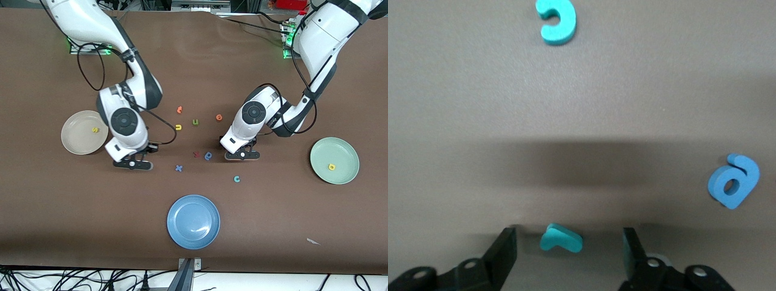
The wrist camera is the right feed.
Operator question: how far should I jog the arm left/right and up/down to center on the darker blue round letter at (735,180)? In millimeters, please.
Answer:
108 right / 42 up
